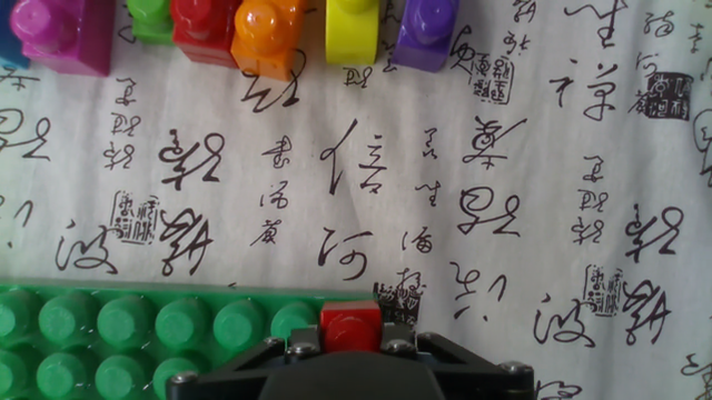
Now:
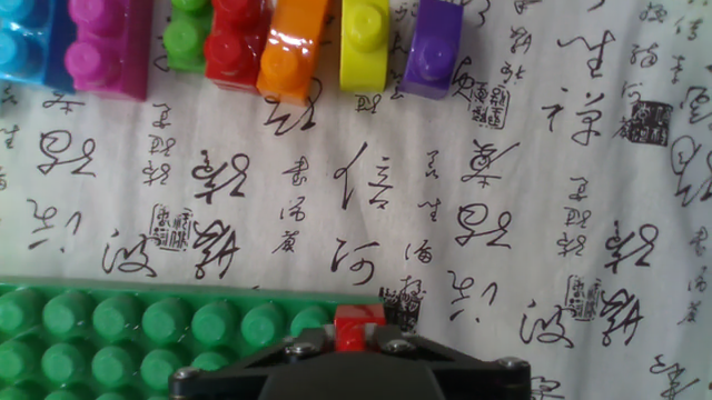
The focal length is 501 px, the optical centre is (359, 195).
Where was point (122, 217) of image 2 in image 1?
[80, 206]
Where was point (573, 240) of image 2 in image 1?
[589, 226]
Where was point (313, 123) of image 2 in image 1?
[296, 99]
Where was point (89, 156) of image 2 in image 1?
[43, 137]
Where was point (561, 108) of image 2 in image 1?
[570, 81]
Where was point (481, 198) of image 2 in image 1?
[485, 180]
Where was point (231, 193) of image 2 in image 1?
[204, 178]
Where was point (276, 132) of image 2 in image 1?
[254, 109]
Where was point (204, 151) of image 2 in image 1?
[173, 131]
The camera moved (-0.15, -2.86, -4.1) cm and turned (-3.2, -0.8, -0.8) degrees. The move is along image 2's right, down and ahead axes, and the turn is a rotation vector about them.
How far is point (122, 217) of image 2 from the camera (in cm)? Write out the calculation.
Match in image 1: (80, 206)
Lens distortion: small
Without the rotation = (80, 206) rotated by (3.2, 0.8, 0.8) degrees = (89, 174)
Parallax in y = 174 - 217 = -43 px
Pixels from centre = 174 - 195 = -21 px
Depth = (focal length * move down - pixels from centre * move ahead) / parallax = (501 * (-2.86) - (-21) * (-4.1)) / (-43) = (-1432.86 - 86.1) / (-43) = -1518.96 / (-43) = 35.3 cm
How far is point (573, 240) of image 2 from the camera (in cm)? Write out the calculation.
Match in image 1: (589, 226)
Lens distortion: small
Without the rotation = (589, 226) rotated by (3.2, 0.8, 0.8) degrees = (597, 201)
Parallax in y = 201 - 240 = -39 px
Pixels from centre = 201 - 195 = 6 px
Depth = (focal length * move down - pixels from centre * move ahead) / parallax = (501 * (-2.86) - 6 * (-4.1)) / (-39) = (-1432.86 - (-24.6)) / (-39) = -1408.26 / (-39) = 36.1 cm
